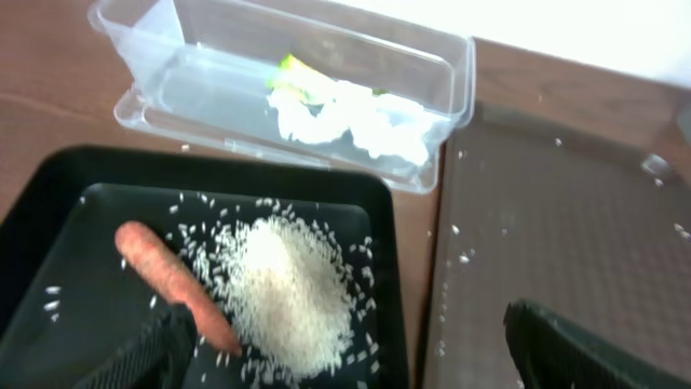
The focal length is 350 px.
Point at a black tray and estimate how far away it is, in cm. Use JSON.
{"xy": [58, 252], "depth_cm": 26.1}
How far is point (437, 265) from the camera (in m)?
0.31
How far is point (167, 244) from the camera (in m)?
0.28
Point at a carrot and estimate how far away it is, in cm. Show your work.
Location: (157, 264)
Edges: (120, 226), (241, 352)
Apparent size = √((241 − 120)² + (352 − 226)²) = 175 px
Actual size ≈ 12.6 cm
Distance = focal length × actual size ÷ apparent size = 350 × 12.6 ÷ 175 = 25.2 cm
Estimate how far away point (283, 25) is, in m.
0.38
